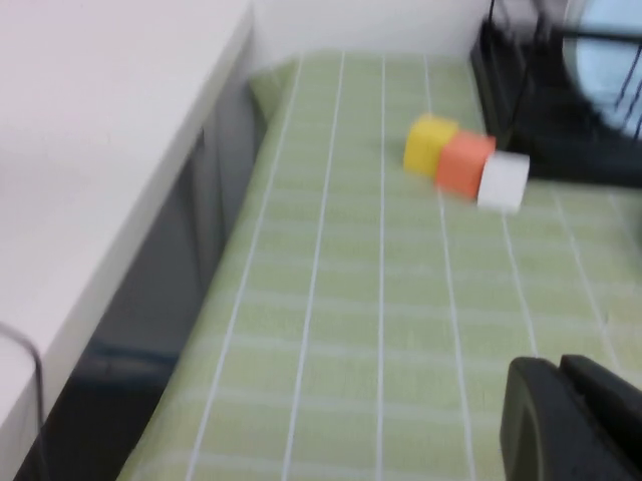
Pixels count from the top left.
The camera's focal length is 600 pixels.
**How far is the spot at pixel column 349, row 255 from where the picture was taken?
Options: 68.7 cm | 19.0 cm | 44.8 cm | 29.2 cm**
44.8 cm

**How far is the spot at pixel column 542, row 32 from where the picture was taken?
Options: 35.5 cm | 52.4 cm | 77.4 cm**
52.4 cm

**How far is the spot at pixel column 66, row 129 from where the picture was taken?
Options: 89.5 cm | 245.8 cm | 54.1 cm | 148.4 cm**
54.1 cm

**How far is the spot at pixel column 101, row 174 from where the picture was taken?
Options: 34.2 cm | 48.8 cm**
48.8 cm

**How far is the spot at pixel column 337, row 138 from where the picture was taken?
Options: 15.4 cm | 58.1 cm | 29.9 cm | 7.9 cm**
58.1 cm

